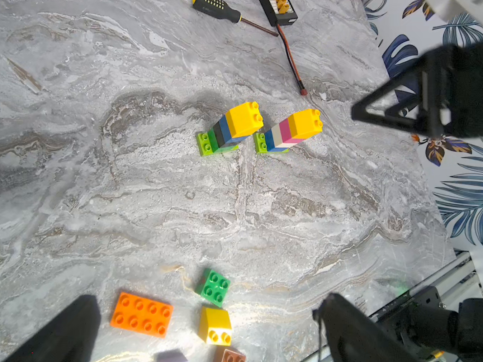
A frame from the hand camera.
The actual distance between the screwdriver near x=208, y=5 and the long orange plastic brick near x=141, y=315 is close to 45.0 cm.
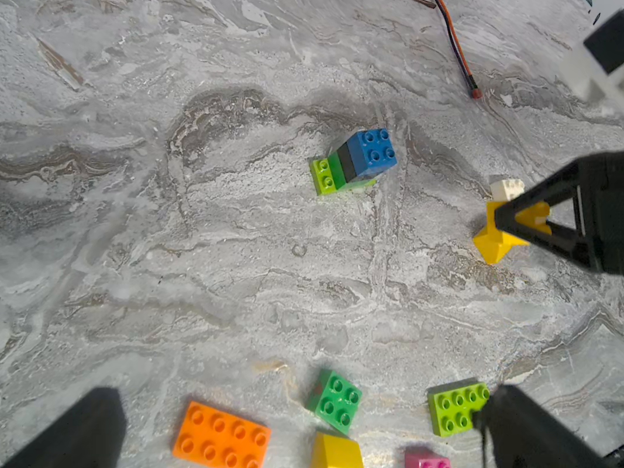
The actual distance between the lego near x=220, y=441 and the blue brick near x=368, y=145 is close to 23.9 cm.
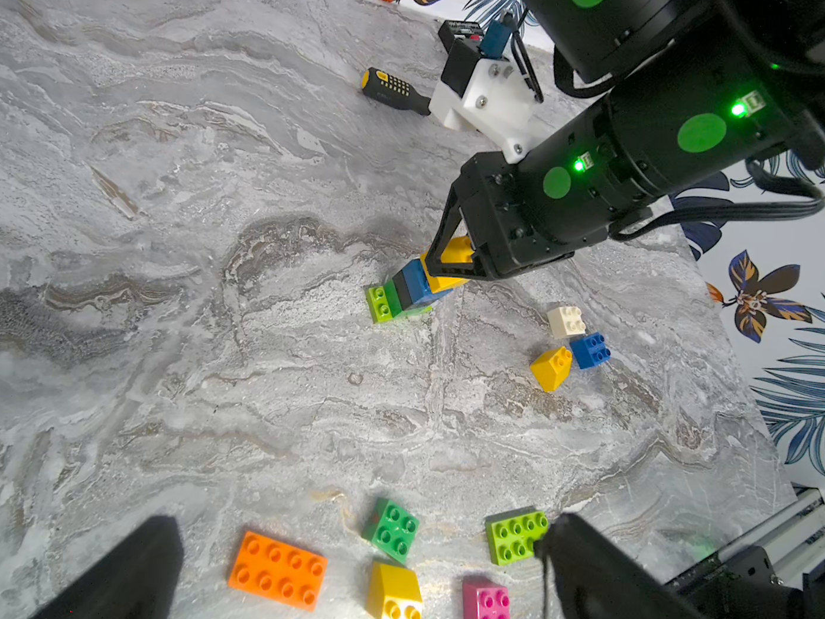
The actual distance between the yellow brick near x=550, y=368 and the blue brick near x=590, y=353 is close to 6.6 cm.
